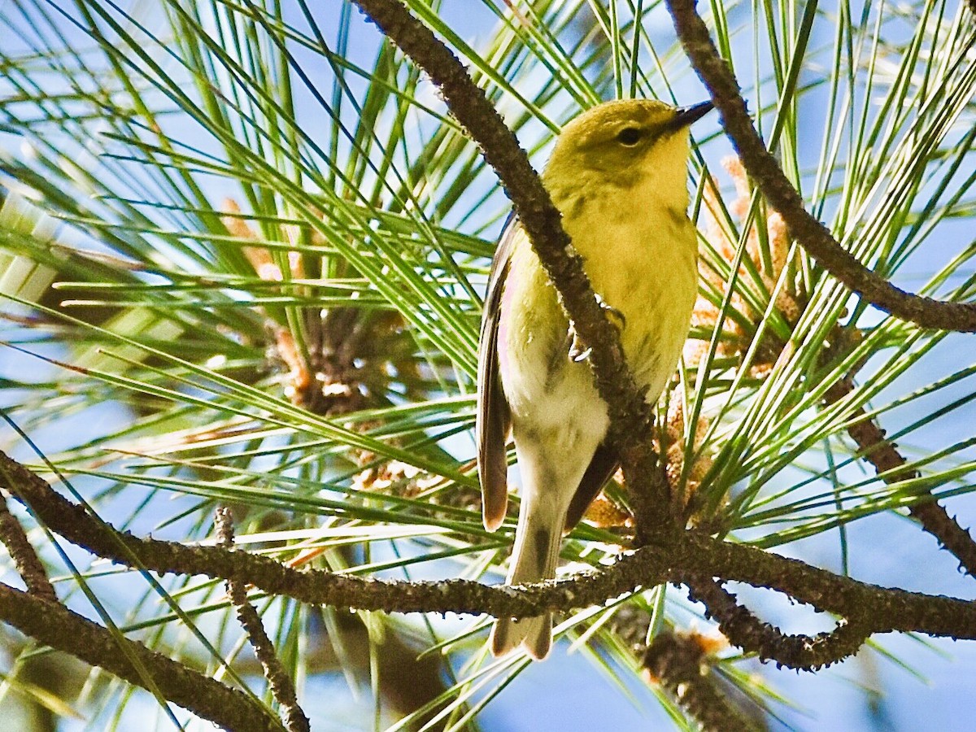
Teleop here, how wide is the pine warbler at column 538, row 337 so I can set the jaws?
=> 4.1 cm
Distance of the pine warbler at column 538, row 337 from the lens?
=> 38.5 cm
